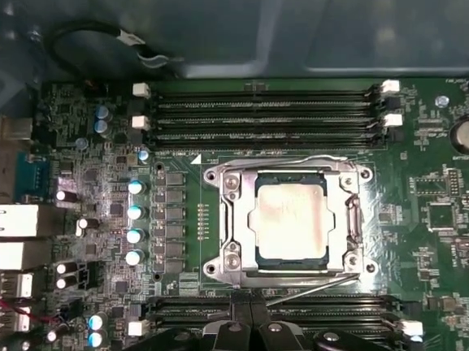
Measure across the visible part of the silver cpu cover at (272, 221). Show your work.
Physical size ≈ 8.3 cm
Endpoints: (219, 221), (361, 221)
Size in pixels = 361 - 219 = 142 px
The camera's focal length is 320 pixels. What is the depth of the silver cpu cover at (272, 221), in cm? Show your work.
Depth = focal length * physical size / size in pixels = 320 * 8.3 / 142 = 18.7 cm
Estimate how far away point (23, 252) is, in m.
0.167
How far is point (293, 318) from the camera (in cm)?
18.3
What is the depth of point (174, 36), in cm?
16.8
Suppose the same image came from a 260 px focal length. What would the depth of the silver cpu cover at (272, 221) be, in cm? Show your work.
Depth = focal length * physical size / size in pixels = 260 * 8.3 / 142 = 15.2 cm
